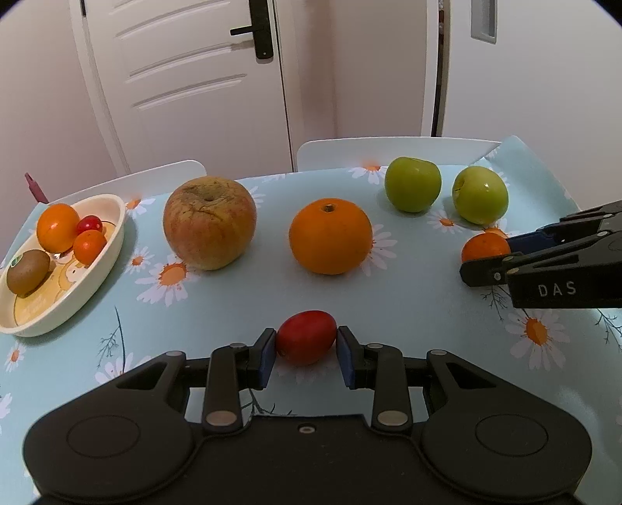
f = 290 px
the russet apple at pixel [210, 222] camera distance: 179 mm
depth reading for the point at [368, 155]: 302 mm
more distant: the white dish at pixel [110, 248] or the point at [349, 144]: the point at [349, 144]
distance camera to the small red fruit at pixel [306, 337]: 138 mm
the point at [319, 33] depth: 799 mm
